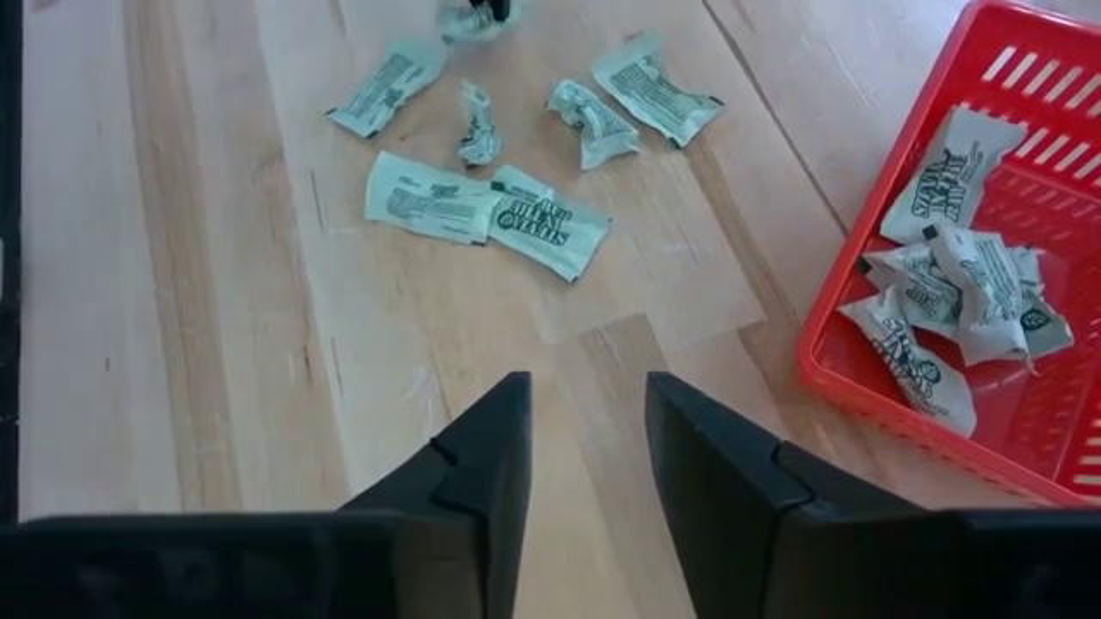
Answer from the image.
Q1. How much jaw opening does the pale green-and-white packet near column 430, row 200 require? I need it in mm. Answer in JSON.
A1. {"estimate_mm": 30}

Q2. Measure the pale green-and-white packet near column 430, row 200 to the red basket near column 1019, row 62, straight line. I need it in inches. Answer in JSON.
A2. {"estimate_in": 9.0}

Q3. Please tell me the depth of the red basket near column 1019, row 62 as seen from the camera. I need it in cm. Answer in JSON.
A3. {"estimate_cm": 19.7}

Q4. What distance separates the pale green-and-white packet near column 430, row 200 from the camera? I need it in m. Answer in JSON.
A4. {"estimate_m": 0.252}

